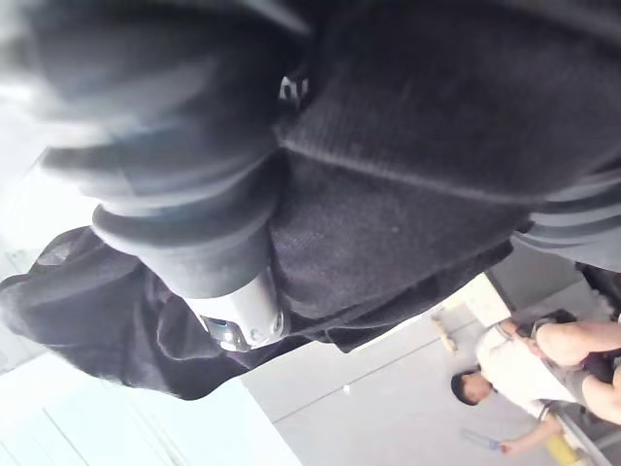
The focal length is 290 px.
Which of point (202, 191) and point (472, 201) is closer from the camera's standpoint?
point (202, 191)

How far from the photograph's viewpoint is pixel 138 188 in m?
0.065

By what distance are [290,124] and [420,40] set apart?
3.0 centimetres

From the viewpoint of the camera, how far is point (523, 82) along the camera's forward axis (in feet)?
0.265

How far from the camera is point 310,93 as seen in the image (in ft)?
0.208

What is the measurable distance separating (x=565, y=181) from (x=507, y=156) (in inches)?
0.67

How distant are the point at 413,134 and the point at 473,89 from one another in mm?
18

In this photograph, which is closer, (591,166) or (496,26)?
(496,26)

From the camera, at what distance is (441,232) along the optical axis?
0.092 metres

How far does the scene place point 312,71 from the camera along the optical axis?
2.46 inches

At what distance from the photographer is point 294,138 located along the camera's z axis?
70mm

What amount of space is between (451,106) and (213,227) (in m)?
0.072

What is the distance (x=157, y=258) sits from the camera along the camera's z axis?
0.277ft

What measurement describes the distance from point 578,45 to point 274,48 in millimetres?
67

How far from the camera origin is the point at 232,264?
8.7 centimetres

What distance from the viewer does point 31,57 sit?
5.0 cm

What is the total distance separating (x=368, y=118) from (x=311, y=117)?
0.012m

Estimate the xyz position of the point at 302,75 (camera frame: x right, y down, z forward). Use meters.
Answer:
(0.000, -0.037, 0.064)

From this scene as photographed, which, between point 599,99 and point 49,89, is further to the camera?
point 599,99

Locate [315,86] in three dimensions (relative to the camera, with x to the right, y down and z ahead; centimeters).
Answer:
(0.3, -3.4, 6.3)

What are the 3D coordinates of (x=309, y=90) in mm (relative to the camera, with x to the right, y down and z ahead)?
(1, -33, 64)
